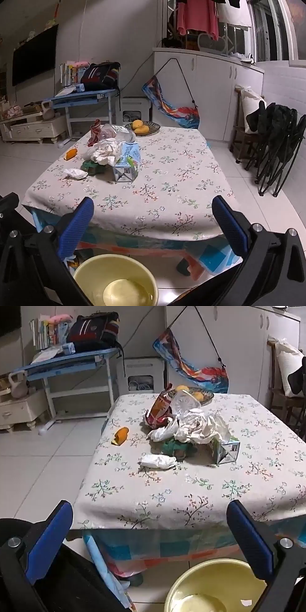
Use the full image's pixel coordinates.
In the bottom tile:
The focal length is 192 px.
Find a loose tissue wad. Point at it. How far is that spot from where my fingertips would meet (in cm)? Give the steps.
Where the fingertips would meet: pixel (148, 498), depth ≈ 13.1 cm
Loose tissue wad: pixel (157, 461), depth ≈ 31.1 cm
Forward = object depth - fingertip depth = 31.1 - 13.1 = 18.0 cm
Right of the fingertips ≈ 1.5 cm
Down from the fingertips ≈ -1.4 cm
Total distance = √(forward² + right² + down²) = √(18.0² + 1.5² + (-1.4)²) = 18.1 cm
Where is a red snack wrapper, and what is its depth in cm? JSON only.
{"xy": [159, 410], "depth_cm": 38.7}
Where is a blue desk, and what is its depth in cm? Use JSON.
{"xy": [69, 366], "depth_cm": 111.7}
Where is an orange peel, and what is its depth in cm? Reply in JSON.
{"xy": [121, 435], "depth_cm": 39.4}
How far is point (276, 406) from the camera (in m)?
1.31
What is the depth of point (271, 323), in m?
1.04
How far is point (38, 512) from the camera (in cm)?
74.9
